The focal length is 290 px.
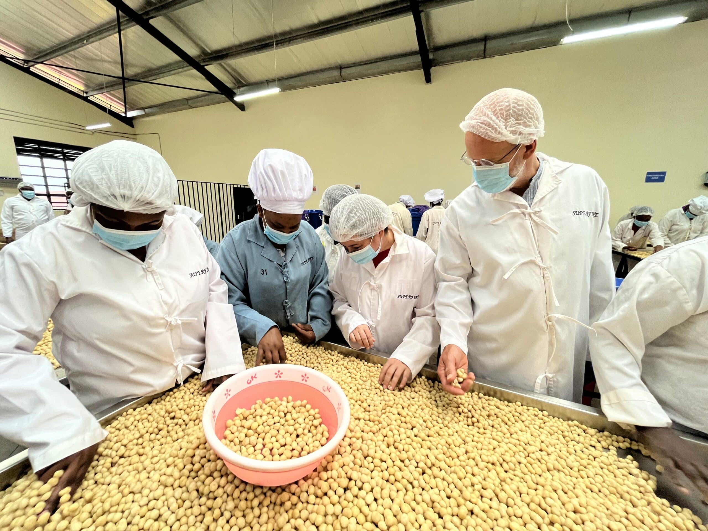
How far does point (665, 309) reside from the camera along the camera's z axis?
83 cm

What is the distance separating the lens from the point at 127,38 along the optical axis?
683cm

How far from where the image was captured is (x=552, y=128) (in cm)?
554

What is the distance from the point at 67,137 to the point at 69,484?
13097mm

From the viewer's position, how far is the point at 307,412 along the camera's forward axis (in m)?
0.90

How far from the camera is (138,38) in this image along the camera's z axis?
683cm

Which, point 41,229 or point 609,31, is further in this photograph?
point 609,31

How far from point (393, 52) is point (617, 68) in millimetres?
4087

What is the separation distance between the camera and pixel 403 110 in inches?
265

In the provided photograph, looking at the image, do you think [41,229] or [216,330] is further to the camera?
[216,330]

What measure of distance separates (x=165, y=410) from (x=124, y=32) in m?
9.32

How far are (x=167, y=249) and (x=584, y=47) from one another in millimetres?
7293

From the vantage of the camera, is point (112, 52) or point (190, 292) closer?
point (190, 292)

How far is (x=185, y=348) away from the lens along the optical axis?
3.55 feet

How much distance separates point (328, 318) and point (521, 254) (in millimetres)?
912

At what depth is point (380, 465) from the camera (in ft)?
2.56

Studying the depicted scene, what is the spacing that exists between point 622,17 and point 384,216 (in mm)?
6426

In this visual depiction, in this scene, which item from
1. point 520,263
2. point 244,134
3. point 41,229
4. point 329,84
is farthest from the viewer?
point 244,134

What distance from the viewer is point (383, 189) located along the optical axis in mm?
7297

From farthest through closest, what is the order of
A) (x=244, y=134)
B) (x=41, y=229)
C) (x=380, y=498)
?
(x=244, y=134) → (x=41, y=229) → (x=380, y=498)

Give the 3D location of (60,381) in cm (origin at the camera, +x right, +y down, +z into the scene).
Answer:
(-114, 45, 114)

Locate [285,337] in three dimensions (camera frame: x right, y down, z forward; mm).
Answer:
(-347, 368, 1490)

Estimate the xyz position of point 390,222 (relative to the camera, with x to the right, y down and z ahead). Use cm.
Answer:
(18, -21, 144)
